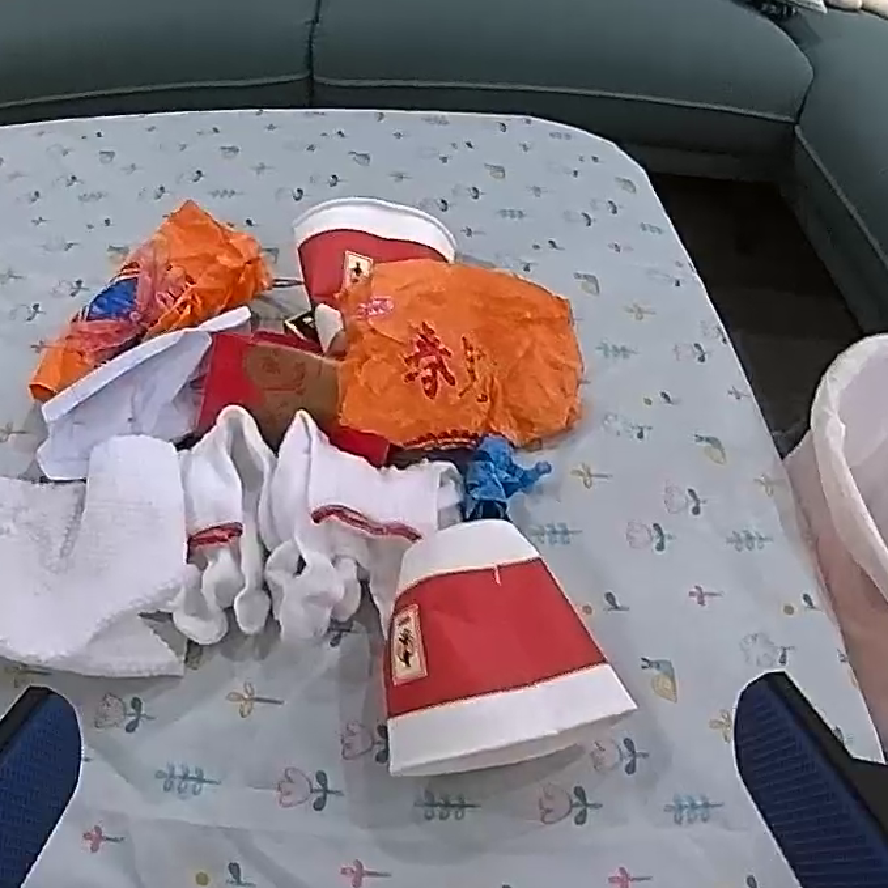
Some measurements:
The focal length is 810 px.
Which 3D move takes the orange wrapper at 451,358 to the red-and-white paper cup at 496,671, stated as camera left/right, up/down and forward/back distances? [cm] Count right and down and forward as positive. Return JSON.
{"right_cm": 1.0, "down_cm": 11.8, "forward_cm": -8.8}
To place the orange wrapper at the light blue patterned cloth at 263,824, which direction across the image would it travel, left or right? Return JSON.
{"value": "left"}
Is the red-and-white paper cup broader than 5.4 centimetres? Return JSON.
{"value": true}
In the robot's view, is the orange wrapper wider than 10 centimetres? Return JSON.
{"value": false}
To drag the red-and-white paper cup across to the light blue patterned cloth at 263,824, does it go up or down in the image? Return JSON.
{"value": "down"}
